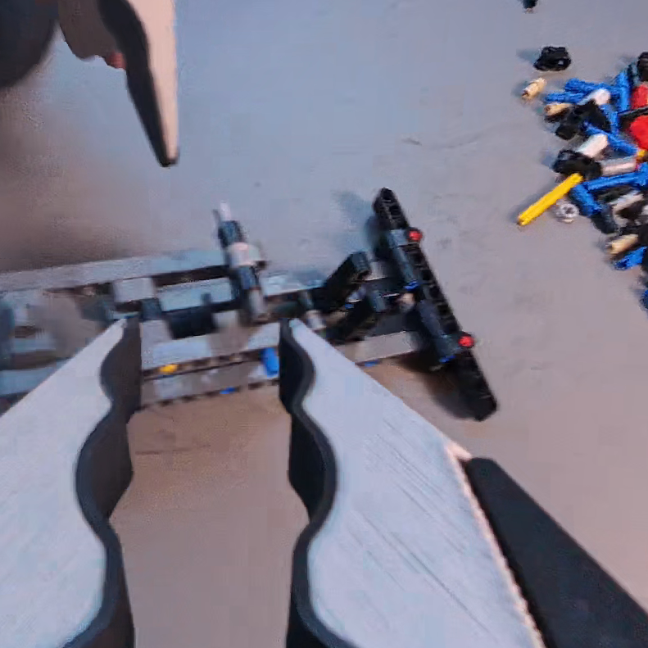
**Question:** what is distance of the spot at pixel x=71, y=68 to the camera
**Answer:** 307 mm.

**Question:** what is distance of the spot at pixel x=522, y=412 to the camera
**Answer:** 259 mm.

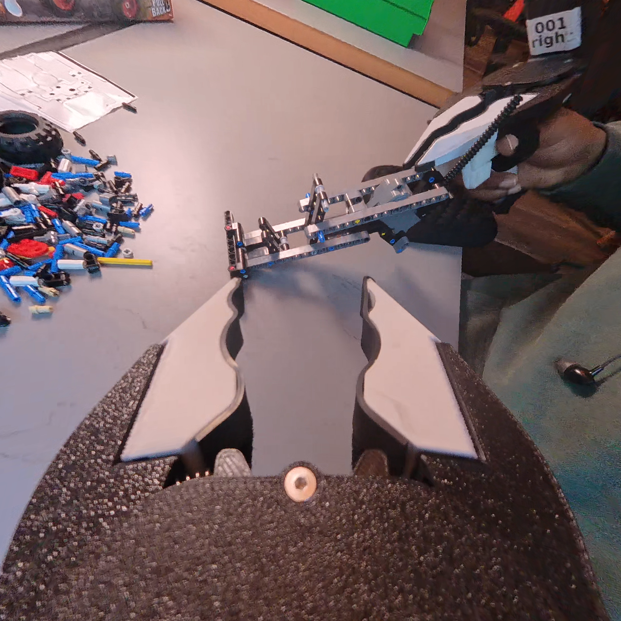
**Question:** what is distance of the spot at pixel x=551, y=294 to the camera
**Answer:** 255 mm.

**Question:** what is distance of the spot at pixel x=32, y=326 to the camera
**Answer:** 192 mm.

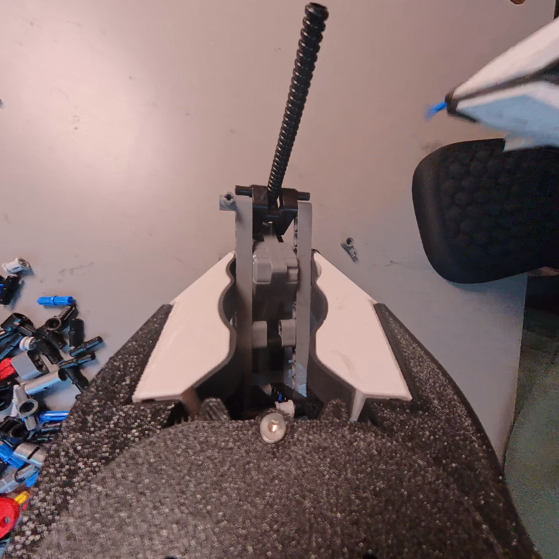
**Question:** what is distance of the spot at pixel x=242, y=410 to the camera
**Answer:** 116 mm.

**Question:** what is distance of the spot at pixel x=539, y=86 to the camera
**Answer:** 95 mm.

